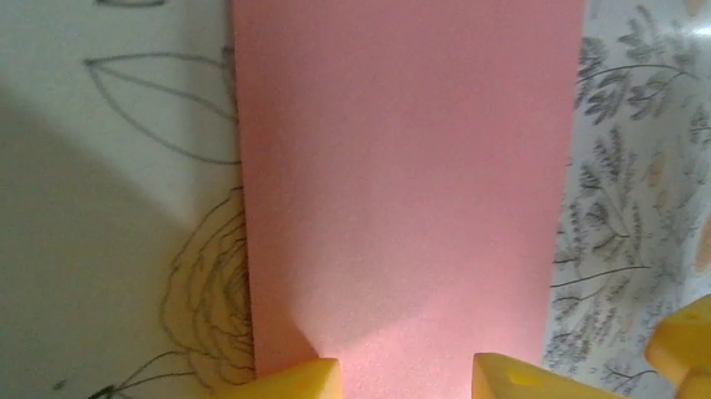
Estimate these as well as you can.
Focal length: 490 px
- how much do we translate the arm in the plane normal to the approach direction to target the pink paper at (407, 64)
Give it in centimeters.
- 0.0cm left and 5.5cm up
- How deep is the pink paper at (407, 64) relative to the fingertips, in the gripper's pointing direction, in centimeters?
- 2.5cm
